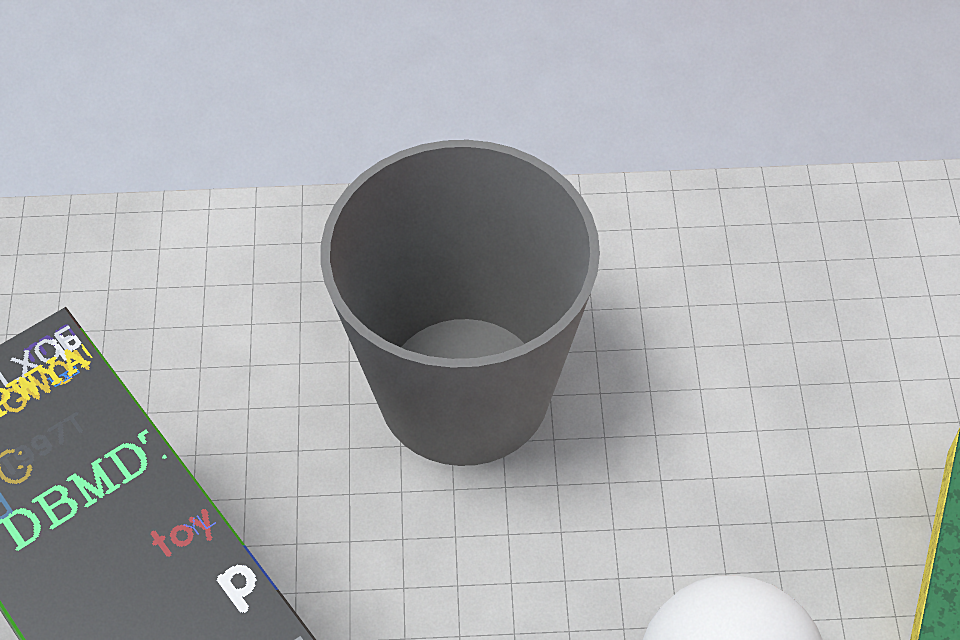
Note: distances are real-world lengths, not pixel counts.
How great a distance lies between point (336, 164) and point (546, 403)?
115.2cm

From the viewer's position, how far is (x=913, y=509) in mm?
558

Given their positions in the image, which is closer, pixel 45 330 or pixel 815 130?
pixel 45 330

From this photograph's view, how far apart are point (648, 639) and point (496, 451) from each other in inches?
3.79

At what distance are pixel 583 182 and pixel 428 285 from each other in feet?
0.295

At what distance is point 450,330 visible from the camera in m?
0.594

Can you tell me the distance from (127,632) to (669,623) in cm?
15.8

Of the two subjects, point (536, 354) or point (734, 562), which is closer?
point (536, 354)

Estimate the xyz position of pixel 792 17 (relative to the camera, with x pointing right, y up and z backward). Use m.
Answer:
(0.338, 0.327, -1.786)

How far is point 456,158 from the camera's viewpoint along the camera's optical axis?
0.538 metres

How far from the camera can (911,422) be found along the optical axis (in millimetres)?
576

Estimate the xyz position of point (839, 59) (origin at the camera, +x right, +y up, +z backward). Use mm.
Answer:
(381, 276, -1753)

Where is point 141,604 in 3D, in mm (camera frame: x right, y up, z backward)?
(-89, -74, -432)

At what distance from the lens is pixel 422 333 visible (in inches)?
23.35

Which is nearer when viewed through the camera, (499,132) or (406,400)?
(406,400)

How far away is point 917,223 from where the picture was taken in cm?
62.3

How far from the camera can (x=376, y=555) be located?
21.66 inches

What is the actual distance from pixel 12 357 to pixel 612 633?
20.8cm

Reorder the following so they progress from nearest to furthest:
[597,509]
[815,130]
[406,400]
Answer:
[406,400], [597,509], [815,130]

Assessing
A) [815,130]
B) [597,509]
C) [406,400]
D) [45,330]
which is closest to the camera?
[45,330]

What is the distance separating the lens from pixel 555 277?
55.2 cm

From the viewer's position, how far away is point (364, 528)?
556 millimetres

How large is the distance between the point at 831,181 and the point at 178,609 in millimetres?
322
